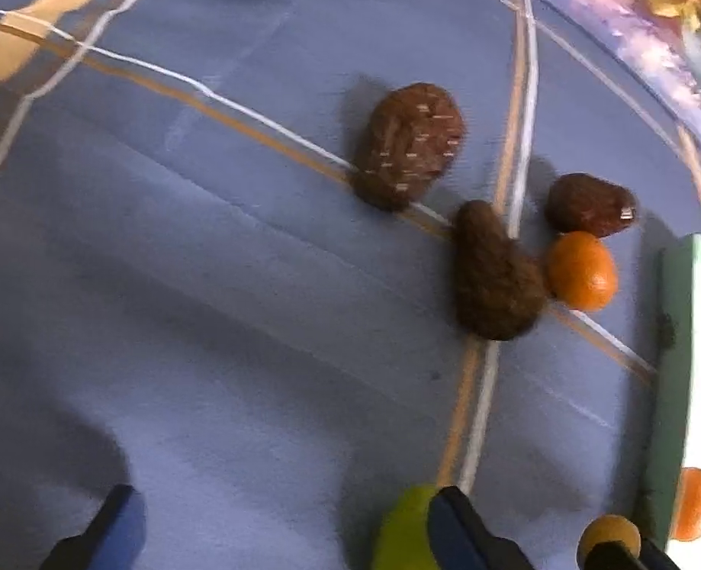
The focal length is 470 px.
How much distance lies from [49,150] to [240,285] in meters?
0.09

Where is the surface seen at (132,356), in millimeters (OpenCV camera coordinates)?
(-64, 20, 126)

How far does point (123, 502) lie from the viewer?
0.301 ft

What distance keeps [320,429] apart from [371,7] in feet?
0.70

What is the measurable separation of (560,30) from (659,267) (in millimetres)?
199

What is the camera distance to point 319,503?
132 mm

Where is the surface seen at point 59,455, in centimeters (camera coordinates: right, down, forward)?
(-8.3, 4.7, 10.8)

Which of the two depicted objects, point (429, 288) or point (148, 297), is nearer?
point (148, 297)

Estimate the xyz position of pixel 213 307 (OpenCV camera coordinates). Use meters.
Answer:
(-0.042, 0.007, 0.140)

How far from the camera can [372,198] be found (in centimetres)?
17.0

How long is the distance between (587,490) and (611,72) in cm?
32.8

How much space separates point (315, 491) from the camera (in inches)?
5.25

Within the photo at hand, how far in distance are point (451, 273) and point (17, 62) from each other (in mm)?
197

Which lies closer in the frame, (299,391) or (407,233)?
(299,391)

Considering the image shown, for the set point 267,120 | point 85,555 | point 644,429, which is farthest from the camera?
point 644,429

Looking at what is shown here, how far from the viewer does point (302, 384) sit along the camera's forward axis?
0.14 metres

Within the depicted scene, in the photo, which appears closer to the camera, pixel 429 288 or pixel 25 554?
pixel 25 554

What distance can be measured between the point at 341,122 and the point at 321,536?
0.15 meters

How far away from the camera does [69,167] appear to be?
137 millimetres

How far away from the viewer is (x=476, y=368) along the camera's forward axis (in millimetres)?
171

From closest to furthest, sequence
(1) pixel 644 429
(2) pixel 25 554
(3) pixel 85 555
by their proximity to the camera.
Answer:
1. (3) pixel 85 555
2. (2) pixel 25 554
3. (1) pixel 644 429

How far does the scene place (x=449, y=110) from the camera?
0.17m

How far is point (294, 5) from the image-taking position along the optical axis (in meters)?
0.20
